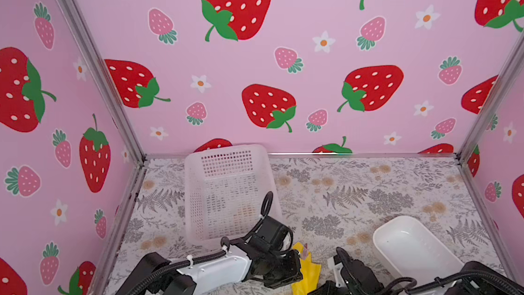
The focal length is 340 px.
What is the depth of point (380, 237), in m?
0.975
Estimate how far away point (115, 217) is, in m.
1.123
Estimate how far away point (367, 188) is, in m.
1.153
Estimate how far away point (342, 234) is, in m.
1.031
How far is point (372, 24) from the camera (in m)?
0.925
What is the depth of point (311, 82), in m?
1.064
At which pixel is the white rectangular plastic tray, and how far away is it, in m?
(400, 244), 1.007 m
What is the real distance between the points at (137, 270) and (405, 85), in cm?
93.8
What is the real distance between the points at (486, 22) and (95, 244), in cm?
127.2
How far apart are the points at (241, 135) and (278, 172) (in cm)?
18.9
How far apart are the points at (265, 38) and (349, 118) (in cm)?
39.5
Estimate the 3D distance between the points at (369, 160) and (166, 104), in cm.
72.6
